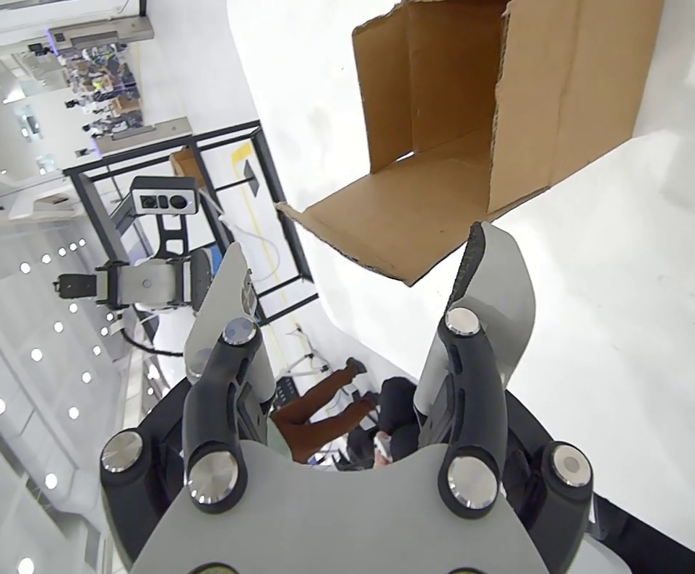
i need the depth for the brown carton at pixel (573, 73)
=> 11.2 cm
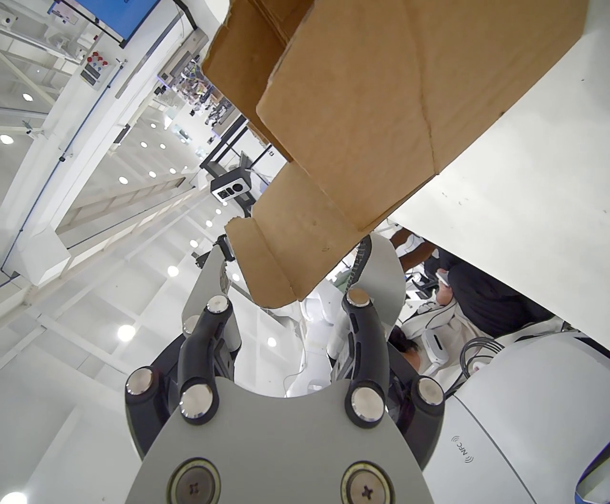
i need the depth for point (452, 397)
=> 37.2 cm
